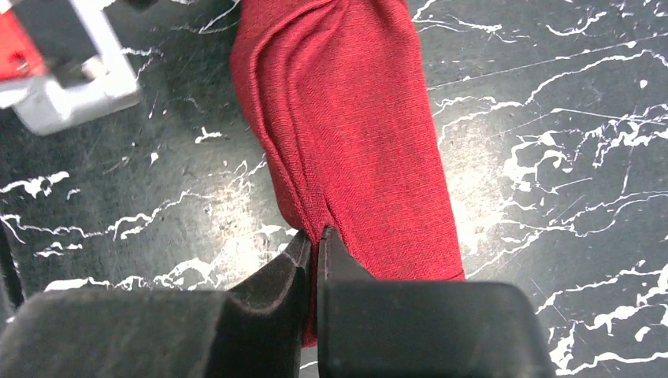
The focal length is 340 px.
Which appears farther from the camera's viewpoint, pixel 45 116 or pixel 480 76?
pixel 480 76

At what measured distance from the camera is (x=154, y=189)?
0.207m

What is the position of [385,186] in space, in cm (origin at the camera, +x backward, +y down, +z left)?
(-20.1, -0.4, -3.0)

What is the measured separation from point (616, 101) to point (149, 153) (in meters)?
0.299

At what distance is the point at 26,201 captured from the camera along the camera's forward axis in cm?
20.4

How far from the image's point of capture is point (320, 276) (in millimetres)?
89

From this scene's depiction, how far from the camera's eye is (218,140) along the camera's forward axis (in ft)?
0.684

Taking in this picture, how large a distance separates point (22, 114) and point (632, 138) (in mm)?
311

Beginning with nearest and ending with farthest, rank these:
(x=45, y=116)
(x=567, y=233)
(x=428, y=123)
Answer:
(x=45, y=116) → (x=428, y=123) → (x=567, y=233)

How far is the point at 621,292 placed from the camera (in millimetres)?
225

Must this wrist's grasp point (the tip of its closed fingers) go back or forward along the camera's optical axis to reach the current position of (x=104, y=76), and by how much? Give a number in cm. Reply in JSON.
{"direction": "back", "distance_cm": 5.4}

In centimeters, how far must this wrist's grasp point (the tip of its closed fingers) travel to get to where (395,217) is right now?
6.8

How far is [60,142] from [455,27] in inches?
9.95

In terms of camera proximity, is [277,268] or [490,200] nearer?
[277,268]

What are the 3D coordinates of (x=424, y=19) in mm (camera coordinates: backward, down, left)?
(-212, -108, -57)

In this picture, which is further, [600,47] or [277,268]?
[600,47]

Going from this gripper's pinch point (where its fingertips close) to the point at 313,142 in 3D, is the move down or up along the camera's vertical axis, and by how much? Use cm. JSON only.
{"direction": "up", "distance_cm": 4.5}

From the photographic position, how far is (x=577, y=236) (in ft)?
0.730

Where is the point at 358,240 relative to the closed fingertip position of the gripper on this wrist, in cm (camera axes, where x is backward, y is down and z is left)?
(-5.2, 1.1, -2.2)

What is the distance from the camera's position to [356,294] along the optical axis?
34 mm

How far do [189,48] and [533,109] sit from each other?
0.719 ft

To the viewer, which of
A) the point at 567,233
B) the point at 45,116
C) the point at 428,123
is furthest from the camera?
the point at 567,233

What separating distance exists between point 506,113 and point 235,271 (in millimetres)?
199

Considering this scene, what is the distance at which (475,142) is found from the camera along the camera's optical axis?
0.711 feet

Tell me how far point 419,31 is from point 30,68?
0.195m

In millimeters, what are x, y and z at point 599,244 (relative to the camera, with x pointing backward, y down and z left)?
(-223, 34, -176)

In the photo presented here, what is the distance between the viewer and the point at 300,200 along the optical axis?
0.151 meters
